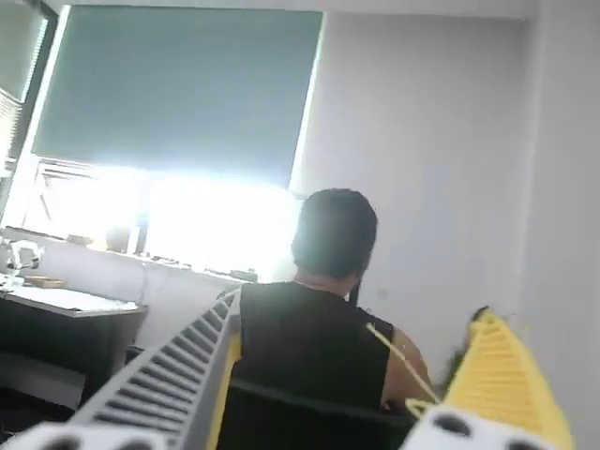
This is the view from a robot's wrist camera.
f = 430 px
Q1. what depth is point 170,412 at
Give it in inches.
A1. Somewhere near 3.2 in.

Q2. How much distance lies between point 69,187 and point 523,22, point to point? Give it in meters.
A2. ~2.179 m

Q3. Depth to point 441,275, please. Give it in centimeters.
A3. It's 159.7 cm away.

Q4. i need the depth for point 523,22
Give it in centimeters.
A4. 164.6 cm, roughly.

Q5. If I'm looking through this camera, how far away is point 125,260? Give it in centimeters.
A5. Its depth is about 205.8 cm.

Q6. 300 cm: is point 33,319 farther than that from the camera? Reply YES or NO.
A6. NO

